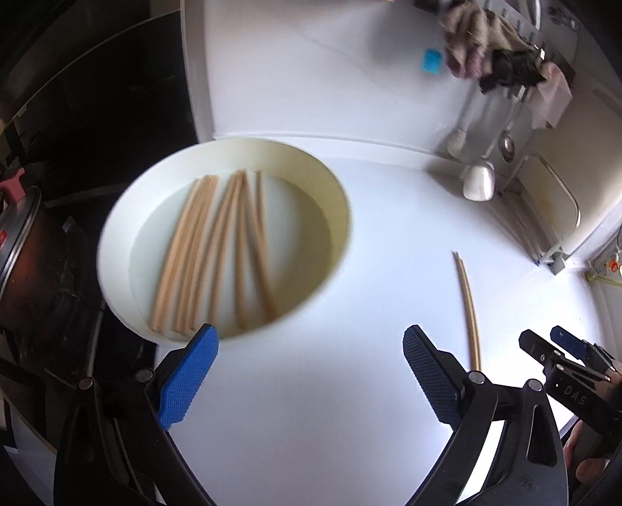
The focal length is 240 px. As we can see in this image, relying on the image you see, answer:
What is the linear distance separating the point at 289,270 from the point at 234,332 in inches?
3.39

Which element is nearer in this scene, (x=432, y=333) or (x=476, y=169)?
(x=432, y=333)

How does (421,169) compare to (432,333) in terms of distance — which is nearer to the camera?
(432,333)

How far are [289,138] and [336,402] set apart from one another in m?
0.41

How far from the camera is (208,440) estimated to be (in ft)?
0.55

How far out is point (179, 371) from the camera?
7.0cm

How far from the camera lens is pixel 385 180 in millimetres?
402

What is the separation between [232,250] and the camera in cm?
25.8

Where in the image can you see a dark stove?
(97, 97)

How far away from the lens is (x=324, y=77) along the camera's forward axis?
0.30m

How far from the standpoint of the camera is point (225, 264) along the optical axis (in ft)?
0.81

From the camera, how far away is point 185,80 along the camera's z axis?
21.7 cm

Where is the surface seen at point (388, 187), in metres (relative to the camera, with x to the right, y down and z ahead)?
(0.135, -0.124, 0.390)

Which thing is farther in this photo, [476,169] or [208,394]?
[476,169]

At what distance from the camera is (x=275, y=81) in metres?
0.31

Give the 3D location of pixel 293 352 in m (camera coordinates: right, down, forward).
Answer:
(-0.018, 0.095, 0.230)

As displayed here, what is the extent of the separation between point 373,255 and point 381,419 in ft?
0.66

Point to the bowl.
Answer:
(116, 218)

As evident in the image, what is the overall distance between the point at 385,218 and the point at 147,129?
1.307 feet
